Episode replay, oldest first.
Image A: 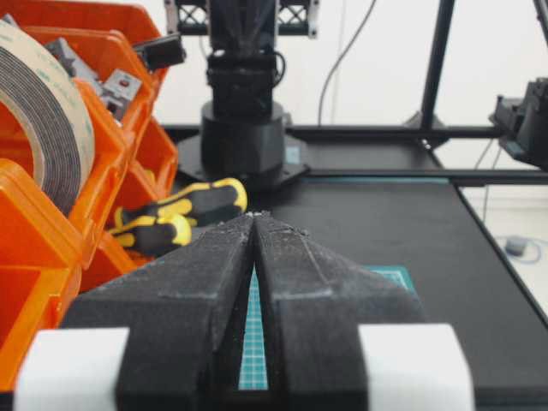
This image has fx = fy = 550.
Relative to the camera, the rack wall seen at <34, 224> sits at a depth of 21.2 cm.
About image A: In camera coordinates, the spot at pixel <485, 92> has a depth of 199.1 cm.
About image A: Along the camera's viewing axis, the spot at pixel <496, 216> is 214.9 cm out.
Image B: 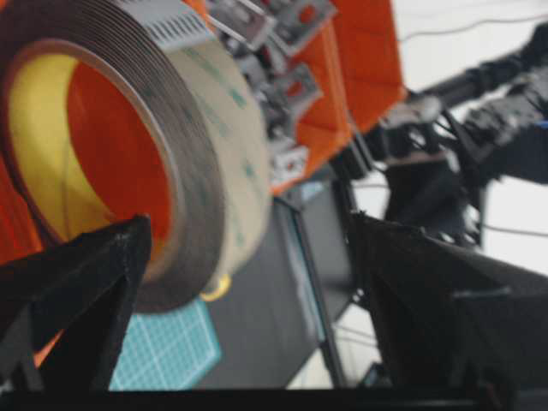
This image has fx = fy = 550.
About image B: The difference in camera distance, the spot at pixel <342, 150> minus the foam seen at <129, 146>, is 12.0 cm.
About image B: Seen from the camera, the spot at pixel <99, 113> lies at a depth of 23.2 cm.
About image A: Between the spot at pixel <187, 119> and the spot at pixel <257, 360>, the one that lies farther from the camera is the spot at pixel <187, 119>.
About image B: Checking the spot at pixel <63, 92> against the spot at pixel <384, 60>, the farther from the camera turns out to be the spot at pixel <384, 60>.
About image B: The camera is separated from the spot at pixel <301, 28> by 28.5 cm.
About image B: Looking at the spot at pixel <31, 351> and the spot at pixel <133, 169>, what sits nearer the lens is the spot at pixel <31, 351>.
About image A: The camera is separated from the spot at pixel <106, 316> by 8.5 cm.
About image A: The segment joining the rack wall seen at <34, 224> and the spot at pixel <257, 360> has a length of 33.1 cm.
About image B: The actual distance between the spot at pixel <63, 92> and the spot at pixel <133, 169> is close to 4.4 cm.
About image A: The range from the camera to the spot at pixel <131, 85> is 37.8 cm.
